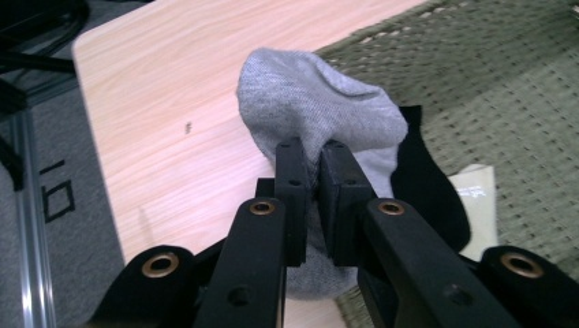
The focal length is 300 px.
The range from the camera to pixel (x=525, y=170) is 11.2 in.
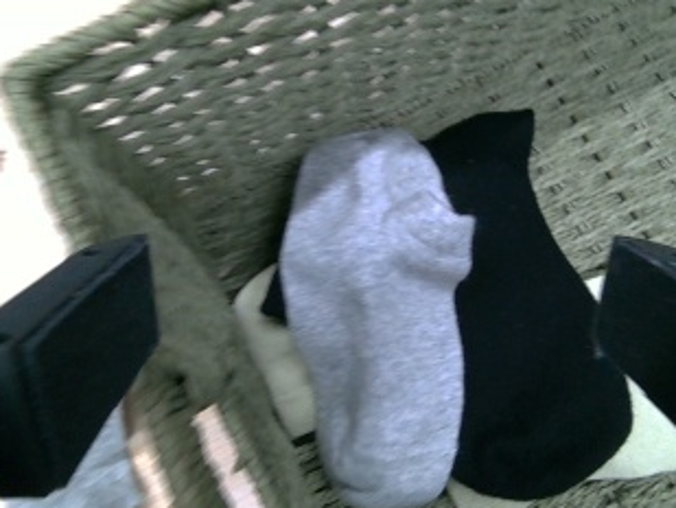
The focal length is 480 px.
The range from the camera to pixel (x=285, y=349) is 7.7 in.
